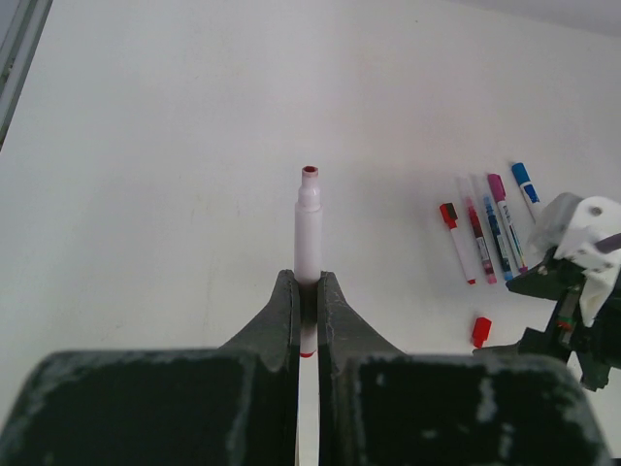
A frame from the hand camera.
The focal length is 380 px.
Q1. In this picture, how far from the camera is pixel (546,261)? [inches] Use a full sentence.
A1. Pixel (546,261) lies at roughly 9.3 inches from the camera.

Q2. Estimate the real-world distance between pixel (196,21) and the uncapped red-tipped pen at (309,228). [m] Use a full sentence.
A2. The real-world distance between pixel (196,21) and the uncapped red-tipped pen at (309,228) is approximately 0.517 metres.

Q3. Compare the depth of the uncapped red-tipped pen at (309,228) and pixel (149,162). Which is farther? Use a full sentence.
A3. Out of the uncapped red-tipped pen at (309,228) and pixel (149,162), the one further from the camera is pixel (149,162).

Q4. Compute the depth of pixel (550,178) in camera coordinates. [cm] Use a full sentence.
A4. Pixel (550,178) appears at a camera distance of 54.5 centimetres.

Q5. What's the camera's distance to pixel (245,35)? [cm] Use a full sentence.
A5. The distance between the lens and pixel (245,35) is 52.1 centimetres.

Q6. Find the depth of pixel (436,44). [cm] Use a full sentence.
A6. In camera coordinates, pixel (436,44) has a depth of 60.2 centimetres.

